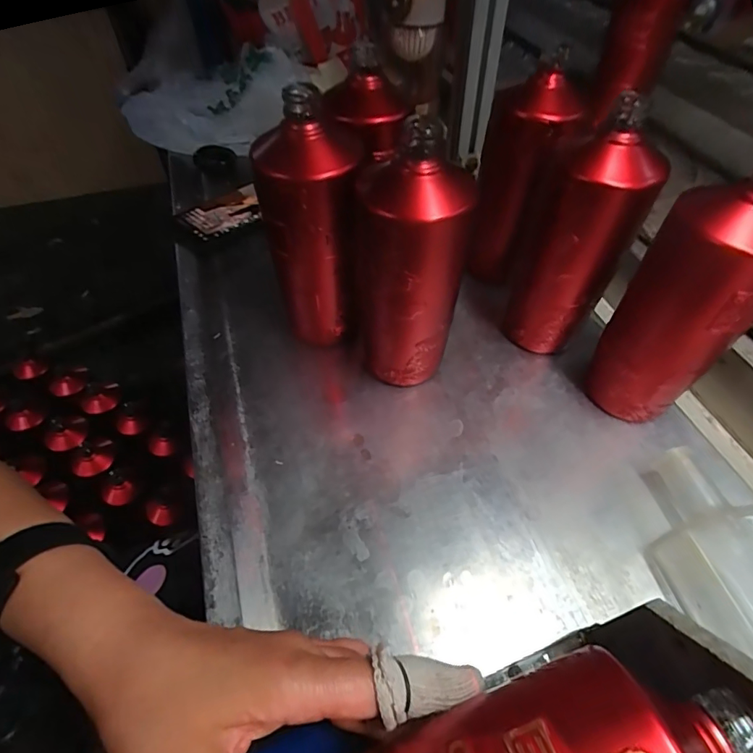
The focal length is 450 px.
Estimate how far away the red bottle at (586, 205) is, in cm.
39.3
